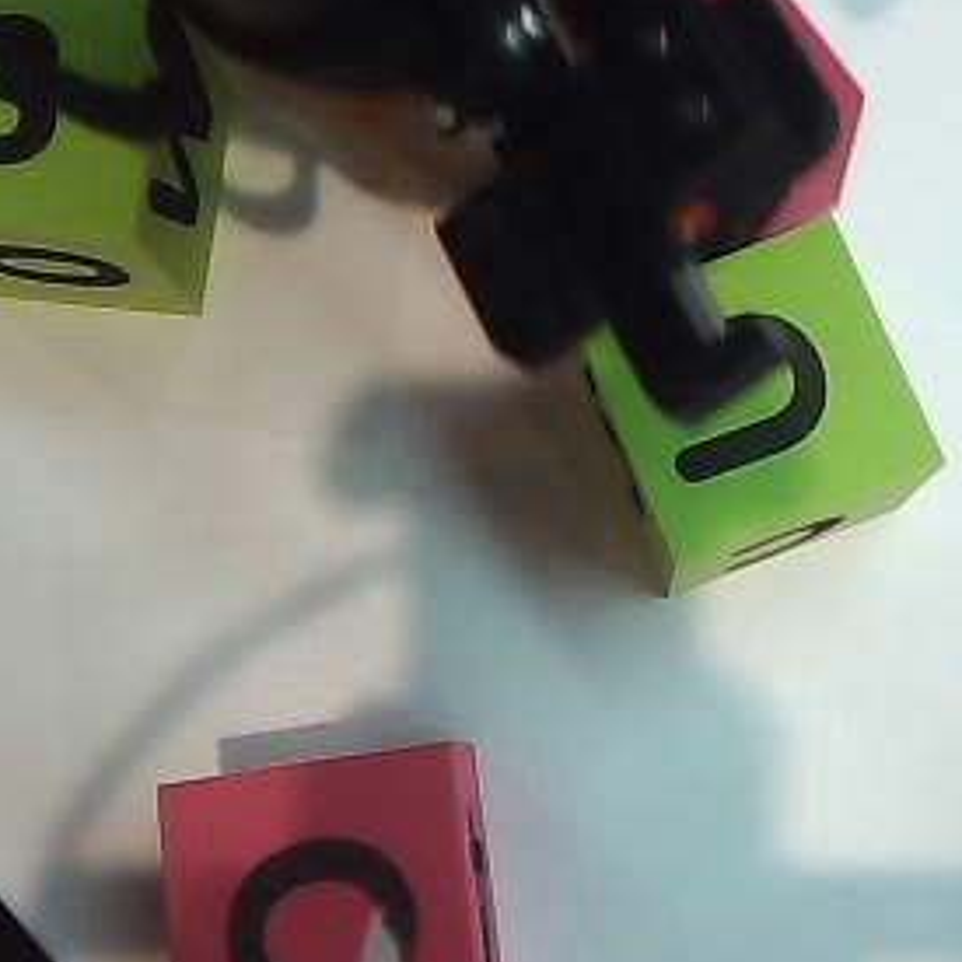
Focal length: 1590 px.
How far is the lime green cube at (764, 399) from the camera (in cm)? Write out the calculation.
True span ≈ 5.1 cm
Opposite edges: (624, 456), (890, 349)
Span in the image = √((890 − 624)² + (456 − 349)²) = 287 px
Depth = focal length × true span ÷ span in the image = 1590 × 5.1 ÷ 287 = 28.3 cm
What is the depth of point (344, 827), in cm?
26.9
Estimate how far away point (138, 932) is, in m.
0.314
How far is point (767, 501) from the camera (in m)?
0.279
